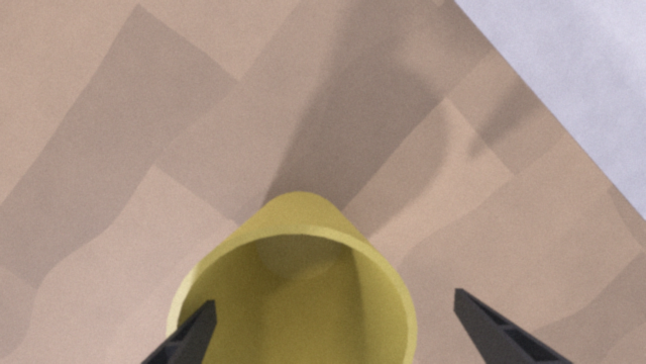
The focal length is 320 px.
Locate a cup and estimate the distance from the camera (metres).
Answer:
(300, 291), 0.178 metres

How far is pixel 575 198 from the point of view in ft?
0.624

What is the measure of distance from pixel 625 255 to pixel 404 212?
0.481 feet

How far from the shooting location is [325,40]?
16.4cm

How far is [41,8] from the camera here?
0.505ft

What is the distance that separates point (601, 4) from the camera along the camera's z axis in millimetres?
759

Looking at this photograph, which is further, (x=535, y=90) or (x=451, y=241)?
(x=535, y=90)

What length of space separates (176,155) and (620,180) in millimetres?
1120

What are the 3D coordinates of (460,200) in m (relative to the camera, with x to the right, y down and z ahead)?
(0.081, 0.011, 0.187)

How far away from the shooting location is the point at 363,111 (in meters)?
0.173

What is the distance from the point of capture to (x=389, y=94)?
0.171 meters

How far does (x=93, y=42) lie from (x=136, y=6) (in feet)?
0.094

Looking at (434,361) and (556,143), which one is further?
(434,361)

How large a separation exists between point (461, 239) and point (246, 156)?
0.447 ft

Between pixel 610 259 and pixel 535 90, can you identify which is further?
pixel 535 90

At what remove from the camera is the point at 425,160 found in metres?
0.180

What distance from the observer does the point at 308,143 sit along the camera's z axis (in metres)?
0.175

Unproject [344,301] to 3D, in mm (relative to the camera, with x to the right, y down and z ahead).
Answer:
(11, 59, 156)
